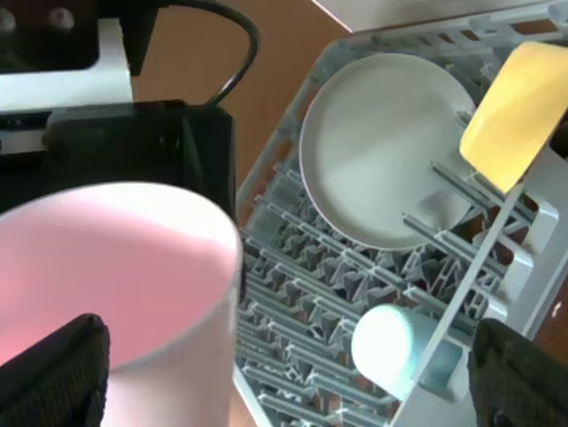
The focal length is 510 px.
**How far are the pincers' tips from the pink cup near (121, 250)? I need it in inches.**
roughly 2.5 inches

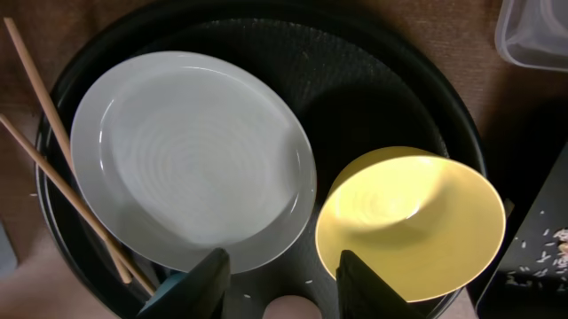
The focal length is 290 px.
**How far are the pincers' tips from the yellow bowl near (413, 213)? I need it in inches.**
roughly 6.8 inches

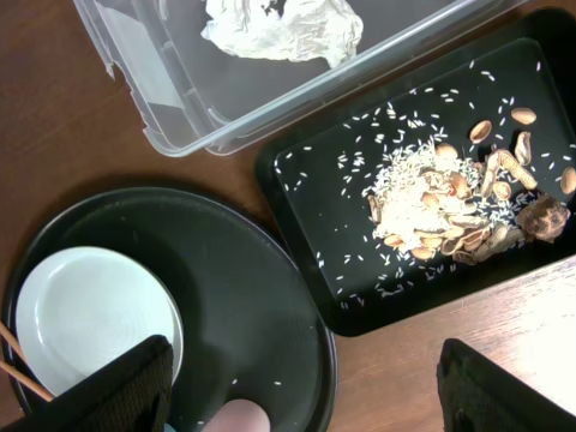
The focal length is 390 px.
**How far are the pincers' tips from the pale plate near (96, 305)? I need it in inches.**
roughly 15.4 inches

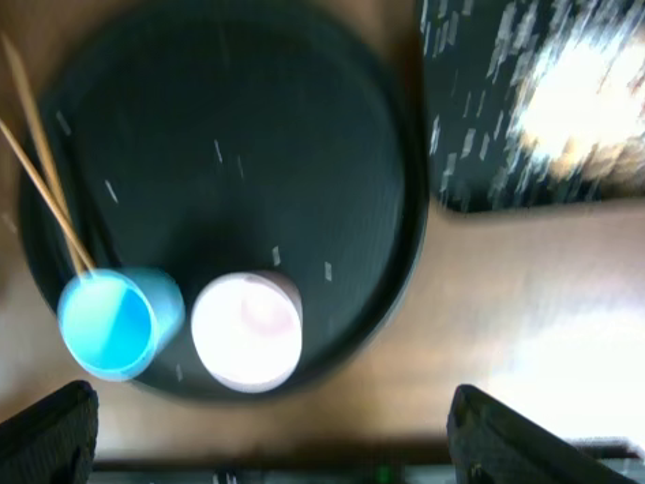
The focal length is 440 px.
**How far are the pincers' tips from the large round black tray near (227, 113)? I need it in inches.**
roughly 12.8 inches

